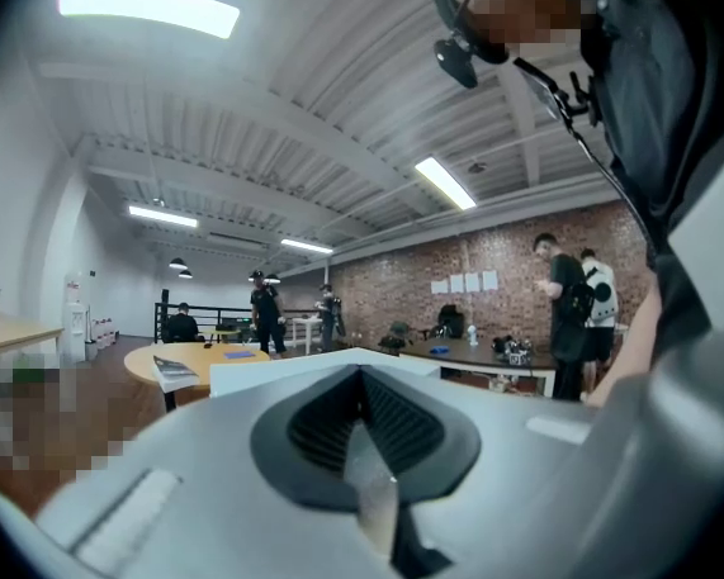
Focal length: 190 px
What's the 3D distance the spot at pixel (239, 198) to the spot at pixel (479, 219)?

around 12.1 ft

the spot at pixel (206, 252) further than 5.5 ft from cam
(Y/N)

Y

Camera-to-spot at pixel (349, 250) range?

around 16.0 ft

Tell me the distance between the camera and the spot at pixel (515, 169).

around 6.4 ft

What's the depth of the spot at pixel (239, 198) in this frame?

around 7.2 ft

For the spot at pixel (179, 271) and the spot at pixel (479, 219), whose distance to the camera is larger?

the spot at pixel (179, 271)

For the log: distance between the spot at pixel (349, 250) and the spot at pixel (206, 252)?

around 12.4 ft

For this image, determine the depth of the spot at pixel (334, 174).

around 7.6 ft

